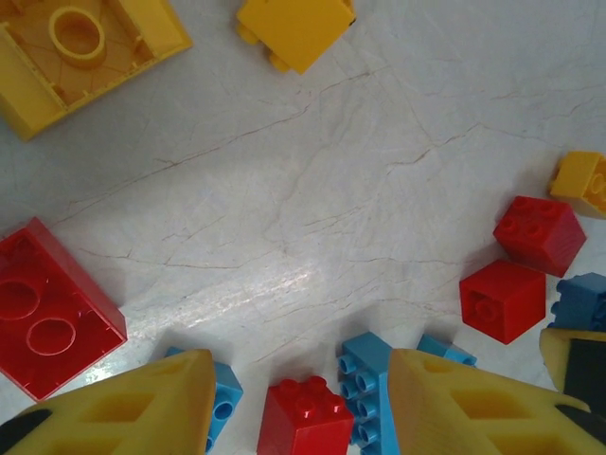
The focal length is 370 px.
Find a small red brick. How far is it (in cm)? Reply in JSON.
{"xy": [308, 417], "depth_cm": 16.4}
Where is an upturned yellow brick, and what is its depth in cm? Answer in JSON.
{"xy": [80, 48], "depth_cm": 10.8}
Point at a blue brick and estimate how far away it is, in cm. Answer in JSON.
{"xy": [369, 384], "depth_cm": 17.6}
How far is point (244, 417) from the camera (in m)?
0.182
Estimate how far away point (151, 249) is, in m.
0.144
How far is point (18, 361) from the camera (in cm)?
11.3
